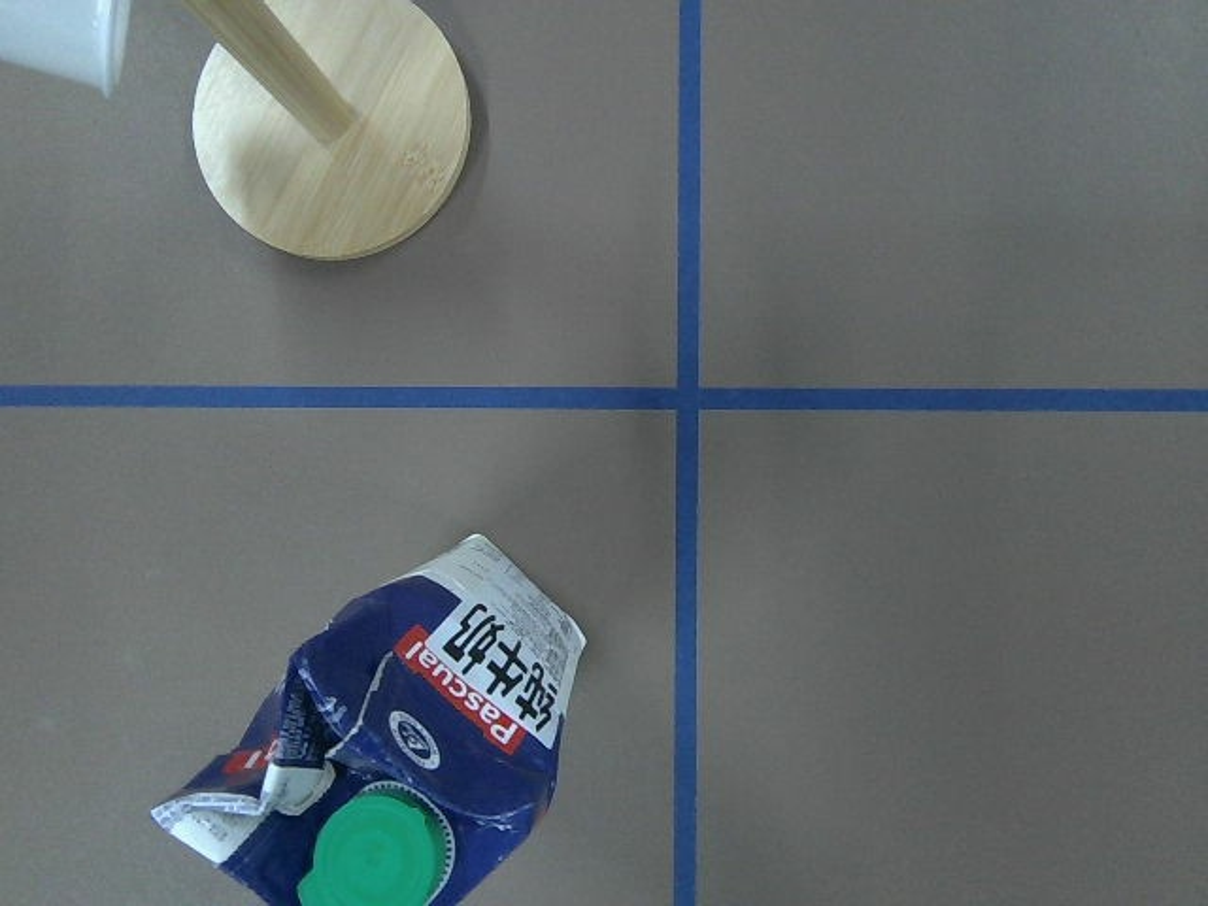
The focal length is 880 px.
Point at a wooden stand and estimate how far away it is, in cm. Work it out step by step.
Position in the image: (333, 142)
Edges: (193, 130), (469, 130)
Span in the image = 469 - 193 = 276 px
True span ~ 12.6 cm
Depth = focal length * true span / span in the image = 880 * 12.6 / 276 = 40.2 cm
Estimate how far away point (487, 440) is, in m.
0.404
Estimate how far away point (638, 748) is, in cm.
40.1
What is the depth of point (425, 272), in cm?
40.5
